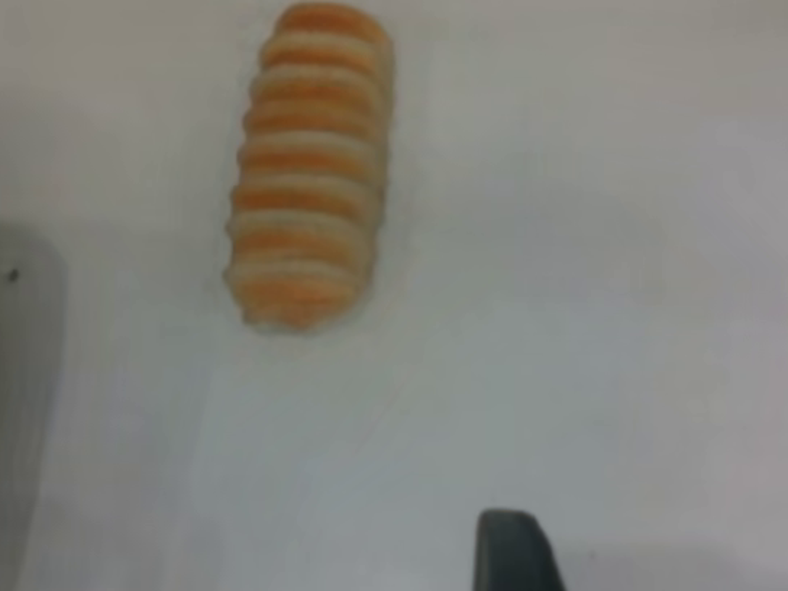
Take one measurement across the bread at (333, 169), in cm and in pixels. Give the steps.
True span: about 6.6 cm
Opposite edges: (236, 156), (387, 177)
Span in pixels = sqrt((387 - 236)^2 + (177 - 156)^2) = 152 px
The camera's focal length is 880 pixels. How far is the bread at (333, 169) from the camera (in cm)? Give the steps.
Depth = focal length * true span / span in pixels = 880 * 6.6 / 152 = 38.2 cm
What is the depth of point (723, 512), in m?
0.348
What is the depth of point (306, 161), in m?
0.366
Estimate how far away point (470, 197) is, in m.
0.396
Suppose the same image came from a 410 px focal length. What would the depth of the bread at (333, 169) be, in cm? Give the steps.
Depth = focal length * true span / span in pixels = 410 * 6.6 / 152 = 17.8 cm
